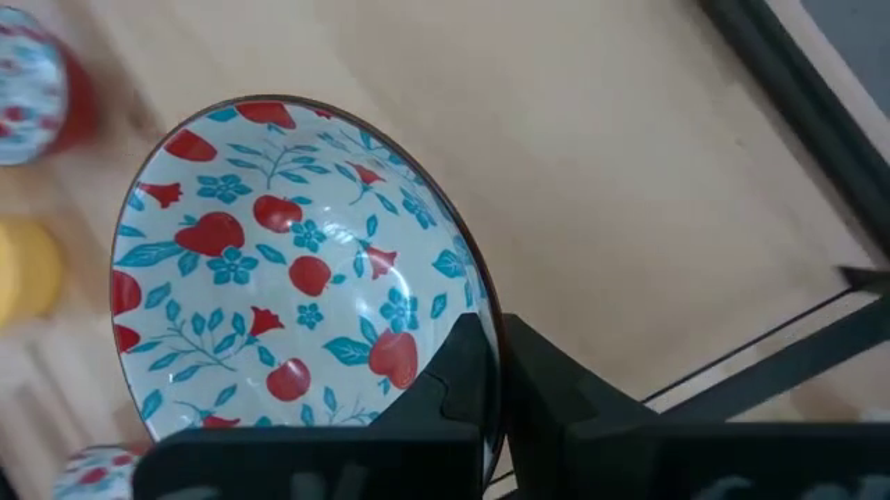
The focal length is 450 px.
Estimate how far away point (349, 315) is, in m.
0.151
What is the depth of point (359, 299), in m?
0.150
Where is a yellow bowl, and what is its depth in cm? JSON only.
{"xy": [29, 250], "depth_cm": 37.8}
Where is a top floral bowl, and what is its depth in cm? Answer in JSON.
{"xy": [301, 275], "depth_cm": 15.3}
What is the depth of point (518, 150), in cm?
22.5
